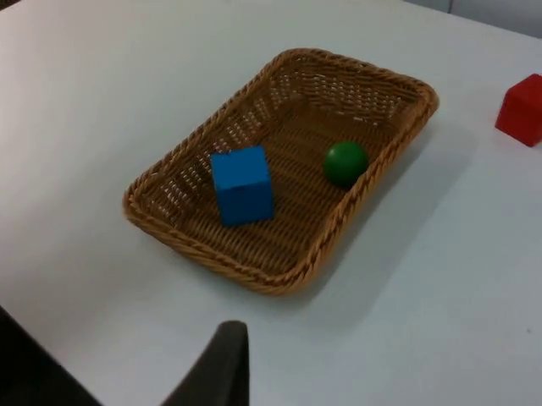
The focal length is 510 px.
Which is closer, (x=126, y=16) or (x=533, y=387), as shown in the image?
(x=533, y=387)

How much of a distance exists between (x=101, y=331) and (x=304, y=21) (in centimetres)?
54.0

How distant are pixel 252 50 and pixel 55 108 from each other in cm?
27.4

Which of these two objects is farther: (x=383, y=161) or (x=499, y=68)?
(x=499, y=68)

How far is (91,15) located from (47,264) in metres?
0.496

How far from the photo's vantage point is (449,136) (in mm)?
574

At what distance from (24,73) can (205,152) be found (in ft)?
1.211

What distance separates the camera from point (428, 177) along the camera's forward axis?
0.535 meters

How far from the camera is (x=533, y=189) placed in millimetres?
512

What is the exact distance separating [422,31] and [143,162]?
42.6cm

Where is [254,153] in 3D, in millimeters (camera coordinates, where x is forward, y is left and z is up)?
(482, 15, 60)

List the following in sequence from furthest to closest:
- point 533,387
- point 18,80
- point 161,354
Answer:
1. point 18,80
2. point 161,354
3. point 533,387

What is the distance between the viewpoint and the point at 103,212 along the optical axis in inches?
21.16

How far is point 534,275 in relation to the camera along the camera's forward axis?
446mm

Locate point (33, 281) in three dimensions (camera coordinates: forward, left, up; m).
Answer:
(0.486, 0.220, -0.059)

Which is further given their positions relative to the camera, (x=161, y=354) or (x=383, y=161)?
(x=383, y=161)

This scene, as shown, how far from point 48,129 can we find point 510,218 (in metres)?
0.529

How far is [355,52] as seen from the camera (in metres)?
0.699

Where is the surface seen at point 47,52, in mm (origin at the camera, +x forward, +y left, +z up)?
(760, 325, 242)

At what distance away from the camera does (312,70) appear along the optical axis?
1.947 ft

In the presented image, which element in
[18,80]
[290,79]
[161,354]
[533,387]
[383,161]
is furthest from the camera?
[18,80]

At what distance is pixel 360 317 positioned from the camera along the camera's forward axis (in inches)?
16.98

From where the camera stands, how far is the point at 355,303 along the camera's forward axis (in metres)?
0.441
